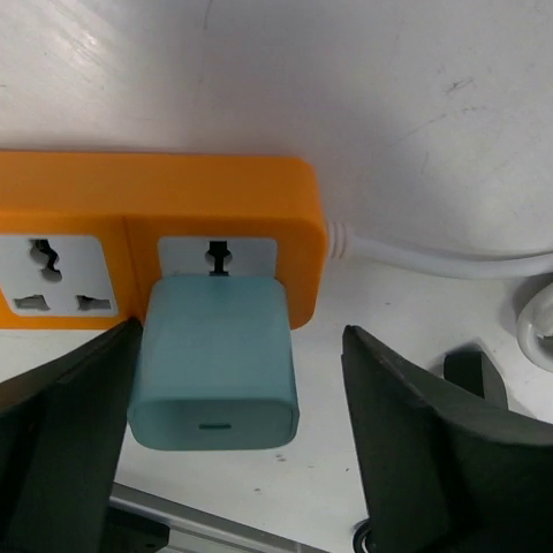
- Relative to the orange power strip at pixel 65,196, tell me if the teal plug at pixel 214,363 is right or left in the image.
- Right
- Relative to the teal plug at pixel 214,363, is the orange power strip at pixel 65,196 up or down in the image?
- Up
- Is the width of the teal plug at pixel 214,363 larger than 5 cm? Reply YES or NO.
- NO
